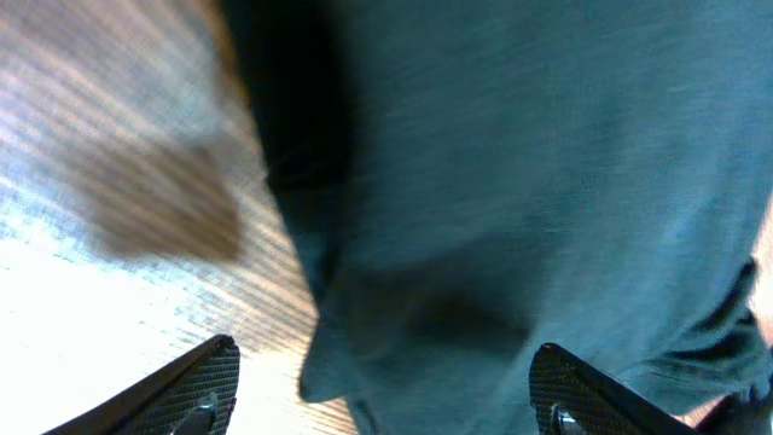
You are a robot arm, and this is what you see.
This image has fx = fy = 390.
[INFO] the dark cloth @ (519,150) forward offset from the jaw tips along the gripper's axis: 50 mm.
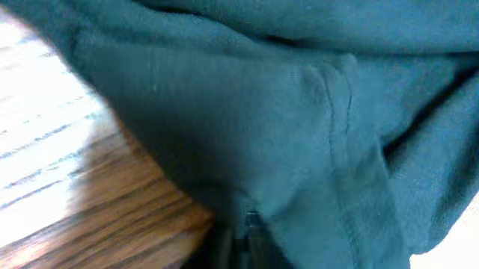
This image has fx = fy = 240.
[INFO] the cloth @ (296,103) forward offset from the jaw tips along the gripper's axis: 25 mm.
